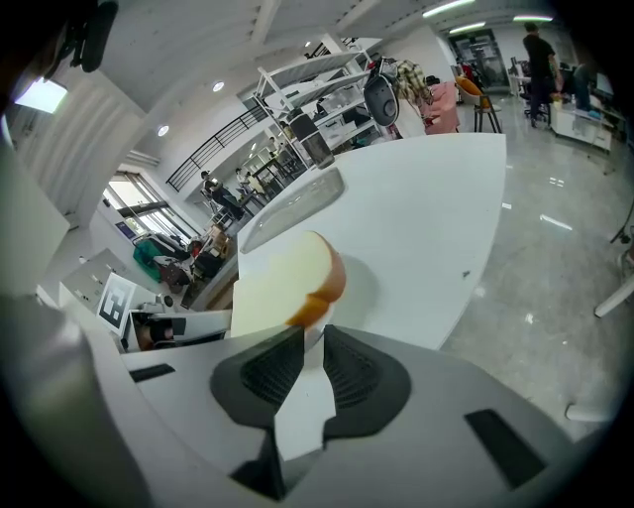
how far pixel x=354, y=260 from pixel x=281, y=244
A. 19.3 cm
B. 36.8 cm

A. 19.3 cm

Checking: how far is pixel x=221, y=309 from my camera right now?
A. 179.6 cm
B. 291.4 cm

A. 179.6 cm

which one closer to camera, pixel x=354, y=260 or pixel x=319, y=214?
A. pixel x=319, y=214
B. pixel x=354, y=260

B. pixel x=354, y=260

